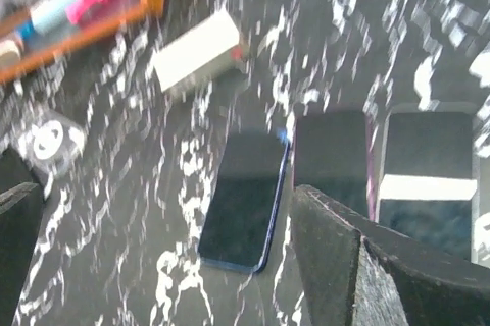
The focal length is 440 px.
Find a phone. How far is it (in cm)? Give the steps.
Location: (247, 194)
Edge pixels: (228, 268), (259, 132)
Span in the image = √((259 − 228)² + (268 − 132)²) = 139 px
Actual span ≈ 14.6 cm
Distance = focal length × actual span / span in the image = 440 × 14.6 / 139 = 46.2 cm
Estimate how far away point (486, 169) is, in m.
0.35
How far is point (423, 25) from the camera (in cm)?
43.7
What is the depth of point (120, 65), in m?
0.65
